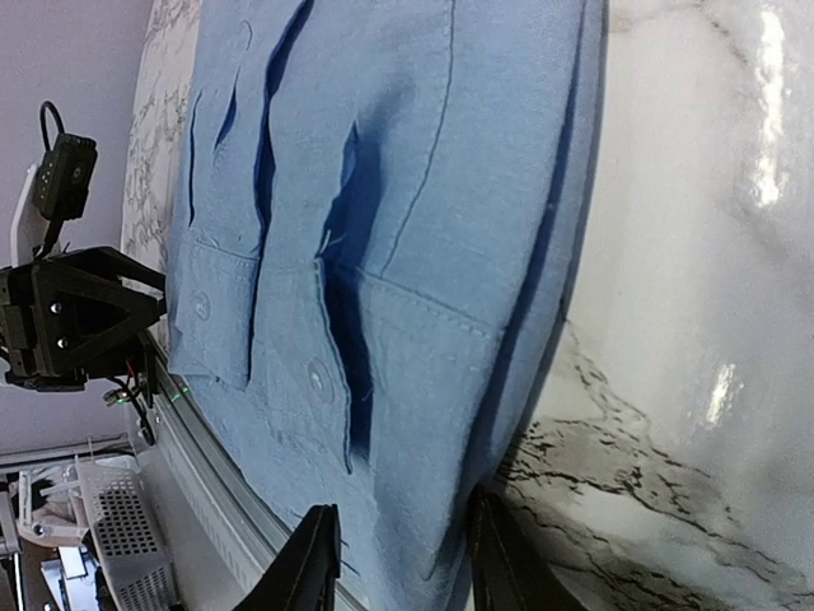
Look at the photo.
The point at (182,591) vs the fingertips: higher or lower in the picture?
lower
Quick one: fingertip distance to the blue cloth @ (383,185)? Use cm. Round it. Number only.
8
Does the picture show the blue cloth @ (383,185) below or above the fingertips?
above
